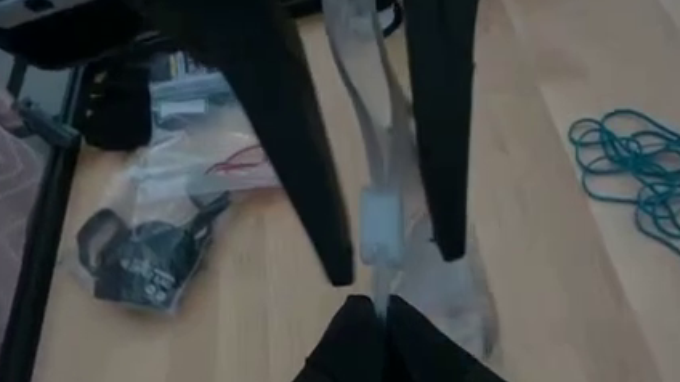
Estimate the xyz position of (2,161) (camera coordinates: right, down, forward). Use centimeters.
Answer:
(-81.5, -7.1, 124.1)

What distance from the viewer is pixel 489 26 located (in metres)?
0.521

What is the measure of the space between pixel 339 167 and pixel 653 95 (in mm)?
268

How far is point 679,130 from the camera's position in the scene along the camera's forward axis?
0.410 metres

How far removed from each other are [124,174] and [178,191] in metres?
0.087

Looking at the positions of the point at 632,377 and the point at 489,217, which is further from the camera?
the point at 489,217

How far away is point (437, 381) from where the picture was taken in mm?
68

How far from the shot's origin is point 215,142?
498 millimetres

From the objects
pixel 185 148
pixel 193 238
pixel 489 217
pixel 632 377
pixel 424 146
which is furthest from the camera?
pixel 185 148

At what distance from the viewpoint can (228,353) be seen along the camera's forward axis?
1.293ft

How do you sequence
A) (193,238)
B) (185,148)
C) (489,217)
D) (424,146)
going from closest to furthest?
(424,146) → (489,217) → (193,238) → (185,148)

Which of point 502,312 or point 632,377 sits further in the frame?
point 502,312

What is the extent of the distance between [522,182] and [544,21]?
187 millimetres

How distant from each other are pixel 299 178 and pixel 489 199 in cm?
34.2

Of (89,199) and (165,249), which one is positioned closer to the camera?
(165,249)

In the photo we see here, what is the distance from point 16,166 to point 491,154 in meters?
1.250

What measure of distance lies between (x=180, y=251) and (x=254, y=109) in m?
0.348

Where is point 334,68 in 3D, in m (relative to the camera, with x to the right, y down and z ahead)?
(-0.006, -0.124, 0.538)

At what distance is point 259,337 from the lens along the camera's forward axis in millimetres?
396

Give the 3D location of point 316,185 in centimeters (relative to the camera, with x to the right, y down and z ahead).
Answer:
(-0.4, -0.1, 9.7)

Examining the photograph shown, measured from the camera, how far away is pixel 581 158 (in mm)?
416

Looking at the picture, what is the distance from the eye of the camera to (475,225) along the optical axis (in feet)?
1.331

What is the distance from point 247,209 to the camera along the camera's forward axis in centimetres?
46.6
